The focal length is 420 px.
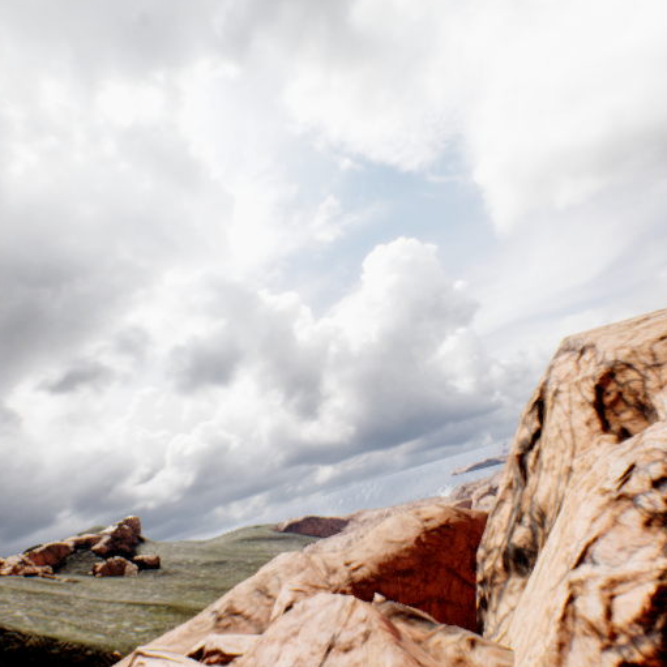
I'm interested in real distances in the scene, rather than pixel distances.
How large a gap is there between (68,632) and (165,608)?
3364 cm

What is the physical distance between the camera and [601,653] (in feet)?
27.8

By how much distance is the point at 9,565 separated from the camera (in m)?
73.9

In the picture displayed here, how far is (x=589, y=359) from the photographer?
15.8 m

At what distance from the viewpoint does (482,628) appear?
1917cm

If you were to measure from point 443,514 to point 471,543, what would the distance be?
2.16m

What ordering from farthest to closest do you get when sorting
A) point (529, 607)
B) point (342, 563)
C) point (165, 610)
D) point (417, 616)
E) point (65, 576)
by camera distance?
1. point (65, 576)
2. point (165, 610)
3. point (342, 563)
4. point (417, 616)
5. point (529, 607)

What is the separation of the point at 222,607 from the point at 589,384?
2123cm

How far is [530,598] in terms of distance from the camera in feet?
45.8

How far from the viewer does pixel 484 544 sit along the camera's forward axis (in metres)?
19.2

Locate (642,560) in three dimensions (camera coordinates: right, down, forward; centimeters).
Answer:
(636, 466, 918)

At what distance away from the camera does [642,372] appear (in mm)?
13666

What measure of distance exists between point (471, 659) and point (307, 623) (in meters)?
5.06

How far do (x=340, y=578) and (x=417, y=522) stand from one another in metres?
5.45

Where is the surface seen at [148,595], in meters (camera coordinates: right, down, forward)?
(-31.72, 44.36, 72.88)

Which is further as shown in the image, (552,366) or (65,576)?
(65,576)

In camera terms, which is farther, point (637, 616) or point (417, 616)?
point (417, 616)

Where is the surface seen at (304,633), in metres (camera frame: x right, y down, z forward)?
(-0.94, 9.37, 13.71)

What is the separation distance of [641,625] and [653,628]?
0.61 ft

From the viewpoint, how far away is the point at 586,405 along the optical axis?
1478 cm

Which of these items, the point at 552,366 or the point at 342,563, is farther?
the point at 342,563

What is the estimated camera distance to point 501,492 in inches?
779

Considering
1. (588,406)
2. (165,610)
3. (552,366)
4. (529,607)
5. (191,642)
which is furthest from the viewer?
(165,610)
